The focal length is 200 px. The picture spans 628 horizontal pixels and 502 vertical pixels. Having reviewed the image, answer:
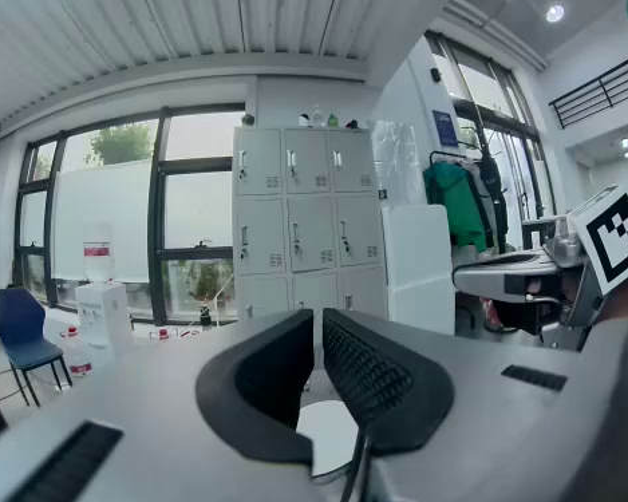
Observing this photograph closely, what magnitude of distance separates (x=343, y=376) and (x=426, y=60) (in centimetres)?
363.7

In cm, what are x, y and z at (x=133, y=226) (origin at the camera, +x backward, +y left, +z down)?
(-169.3, 187.1, -17.0)

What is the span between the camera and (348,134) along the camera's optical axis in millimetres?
1232

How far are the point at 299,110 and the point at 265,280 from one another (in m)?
1.585

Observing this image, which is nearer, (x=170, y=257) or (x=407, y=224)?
(x=407, y=224)

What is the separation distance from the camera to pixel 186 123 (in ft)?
5.740

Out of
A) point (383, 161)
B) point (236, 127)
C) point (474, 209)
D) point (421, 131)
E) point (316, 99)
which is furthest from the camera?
point (421, 131)

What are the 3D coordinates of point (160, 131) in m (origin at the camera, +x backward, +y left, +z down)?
(-1.626, 1.686, -1.209)

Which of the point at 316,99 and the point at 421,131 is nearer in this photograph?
the point at 316,99

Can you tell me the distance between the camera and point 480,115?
2.399 meters

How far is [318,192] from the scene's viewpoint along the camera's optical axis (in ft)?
3.970

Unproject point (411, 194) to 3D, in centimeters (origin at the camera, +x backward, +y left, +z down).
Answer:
(-138.0, -73.4, -40.2)

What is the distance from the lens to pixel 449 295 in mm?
1329

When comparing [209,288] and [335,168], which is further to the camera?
[209,288]

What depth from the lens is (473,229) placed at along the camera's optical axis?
58.31 inches

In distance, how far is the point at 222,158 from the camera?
178.2 cm

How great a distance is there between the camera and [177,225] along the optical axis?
1786 mm

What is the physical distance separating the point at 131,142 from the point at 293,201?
218.9 cm

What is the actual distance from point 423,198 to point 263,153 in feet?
4.055

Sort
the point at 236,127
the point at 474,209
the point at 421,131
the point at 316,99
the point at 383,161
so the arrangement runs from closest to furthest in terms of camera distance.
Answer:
the point at 236,127
the point at 383,161
the point at 474,209
the point at 316,99
the point at 421,131

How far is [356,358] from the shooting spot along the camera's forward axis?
0.276 feet

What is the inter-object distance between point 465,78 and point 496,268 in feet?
15.679

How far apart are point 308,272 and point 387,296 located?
1.828 ft
